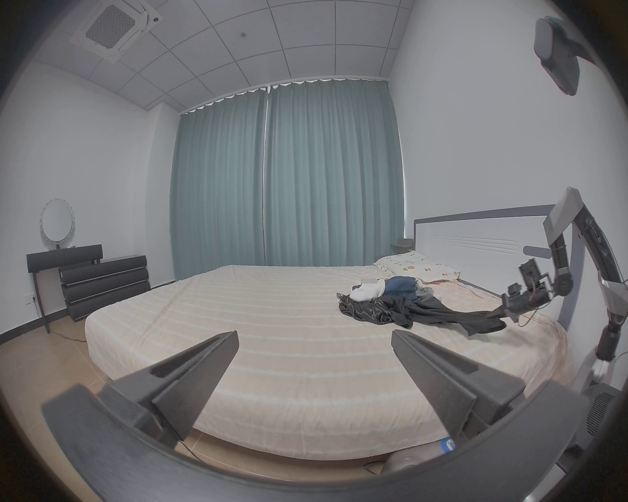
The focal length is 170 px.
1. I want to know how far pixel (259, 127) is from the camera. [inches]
74 inches.
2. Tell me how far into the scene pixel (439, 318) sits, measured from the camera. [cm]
51 centimeters.
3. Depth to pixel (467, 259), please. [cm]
82 centimeters.
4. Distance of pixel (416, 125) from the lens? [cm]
128 centimeters.
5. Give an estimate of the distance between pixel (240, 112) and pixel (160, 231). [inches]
83 inches.
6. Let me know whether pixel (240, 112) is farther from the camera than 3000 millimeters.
No.
